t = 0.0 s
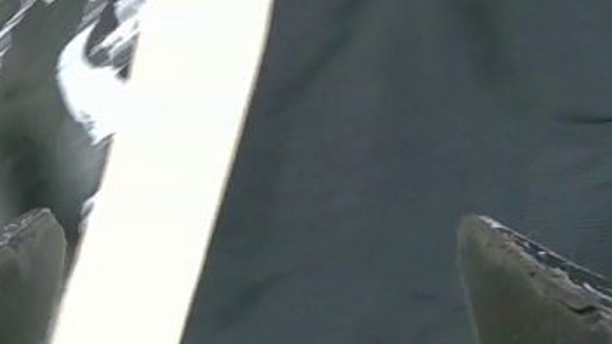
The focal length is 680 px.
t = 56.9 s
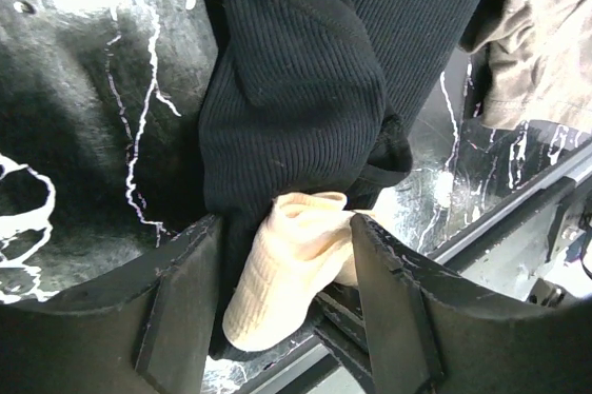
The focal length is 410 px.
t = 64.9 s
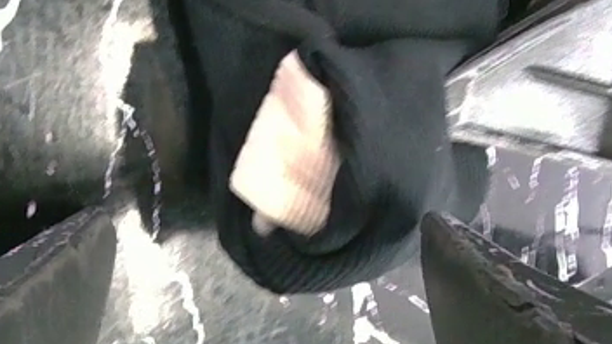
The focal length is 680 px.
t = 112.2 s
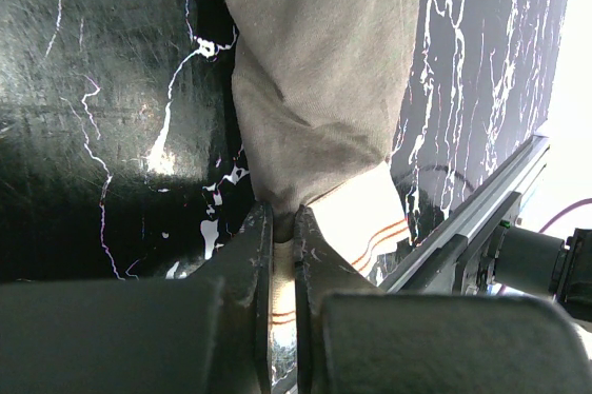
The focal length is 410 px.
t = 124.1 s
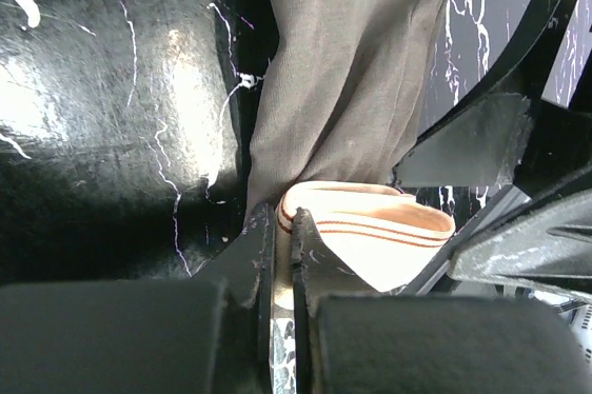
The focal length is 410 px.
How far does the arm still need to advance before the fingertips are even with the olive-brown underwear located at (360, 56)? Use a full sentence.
The fingertips would draw even with the olive-brown underwear located at (360, 56) after a forward move of 5.6 cm.
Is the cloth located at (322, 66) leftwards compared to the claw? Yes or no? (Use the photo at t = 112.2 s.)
no
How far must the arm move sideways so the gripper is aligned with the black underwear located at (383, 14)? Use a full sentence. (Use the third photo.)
Compared with the fingertips, the black underwear located at (383, 14) sits off to the side by 3.2 cm to the right.
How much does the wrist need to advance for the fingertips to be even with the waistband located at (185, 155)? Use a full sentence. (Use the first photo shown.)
For the fingertips to be even with the waistband located at (185, 155), the arm must advance 5.7 cm.
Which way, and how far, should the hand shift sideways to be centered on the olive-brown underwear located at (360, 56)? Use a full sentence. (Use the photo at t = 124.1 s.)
The TCP must translate sideways to align with the olive-brown underwear located at (360, 56), by 2.9 cm to the right.
